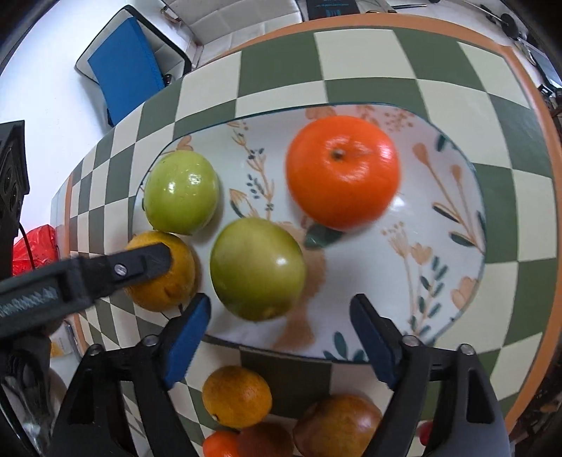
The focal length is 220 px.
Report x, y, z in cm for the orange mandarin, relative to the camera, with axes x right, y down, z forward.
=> (2.8, -3.0, 8.9)
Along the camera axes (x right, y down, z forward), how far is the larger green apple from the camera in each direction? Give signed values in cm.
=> (-6.1, -2.9, 12.3)
